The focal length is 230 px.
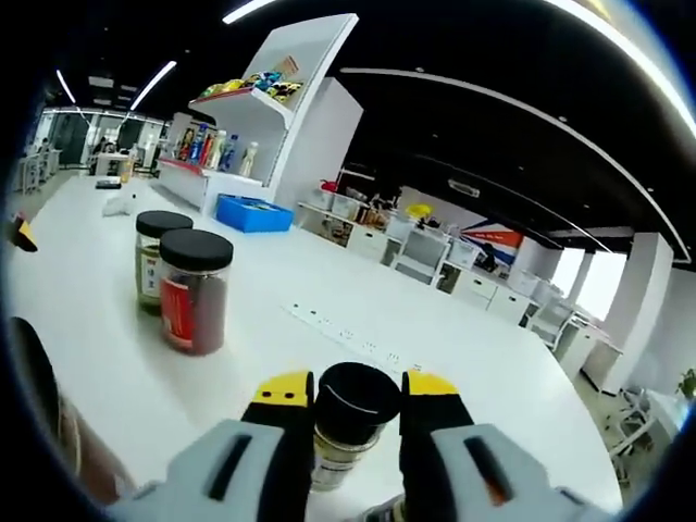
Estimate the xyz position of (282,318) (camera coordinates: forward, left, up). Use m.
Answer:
(0.342, 0.122, -0.089)

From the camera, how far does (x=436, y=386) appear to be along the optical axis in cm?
8.7

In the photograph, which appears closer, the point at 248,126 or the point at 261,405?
the point at 261,405

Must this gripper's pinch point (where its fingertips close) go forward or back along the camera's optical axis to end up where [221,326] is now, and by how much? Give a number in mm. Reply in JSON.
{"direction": "forward", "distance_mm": 90}

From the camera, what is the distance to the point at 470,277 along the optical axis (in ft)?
6.521

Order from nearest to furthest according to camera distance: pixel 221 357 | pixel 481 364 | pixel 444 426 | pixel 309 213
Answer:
pixel 444 426, pixel 221 357, pixel 481 364, pixel 309 213

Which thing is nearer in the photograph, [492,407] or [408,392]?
[408,392]

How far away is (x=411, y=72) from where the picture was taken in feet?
6.472

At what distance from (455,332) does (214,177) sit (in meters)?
0.956

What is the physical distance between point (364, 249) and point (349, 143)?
6.656 ft

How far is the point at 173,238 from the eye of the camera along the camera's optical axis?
0.172m

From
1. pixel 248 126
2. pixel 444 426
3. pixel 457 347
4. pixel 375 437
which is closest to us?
pixel 444 426

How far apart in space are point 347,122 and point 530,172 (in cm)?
321.2

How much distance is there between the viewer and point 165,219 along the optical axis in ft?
0.689

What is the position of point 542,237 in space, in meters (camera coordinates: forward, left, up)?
(4.633, -4.827, 0.636)

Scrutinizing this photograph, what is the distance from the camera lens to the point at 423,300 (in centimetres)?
67.7

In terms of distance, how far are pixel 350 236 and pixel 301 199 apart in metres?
0.979

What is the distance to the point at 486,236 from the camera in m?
5.543

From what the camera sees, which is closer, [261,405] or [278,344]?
[261,405]

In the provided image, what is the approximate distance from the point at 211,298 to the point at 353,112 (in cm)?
372.4

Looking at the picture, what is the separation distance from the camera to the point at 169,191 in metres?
0.846

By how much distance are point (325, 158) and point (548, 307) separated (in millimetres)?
3299

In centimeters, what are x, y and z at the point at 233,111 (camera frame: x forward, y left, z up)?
(84.7, 64.0, 76.2)

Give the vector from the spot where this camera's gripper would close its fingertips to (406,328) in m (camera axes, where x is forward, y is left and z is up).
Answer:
(0.326, -0.085, -0.084)

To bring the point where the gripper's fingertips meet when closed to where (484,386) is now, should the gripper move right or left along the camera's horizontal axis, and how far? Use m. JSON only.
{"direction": "right", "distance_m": 0.209}

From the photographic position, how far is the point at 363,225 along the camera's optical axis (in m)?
2.448

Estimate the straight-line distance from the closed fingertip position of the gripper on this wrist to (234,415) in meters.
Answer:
0.155
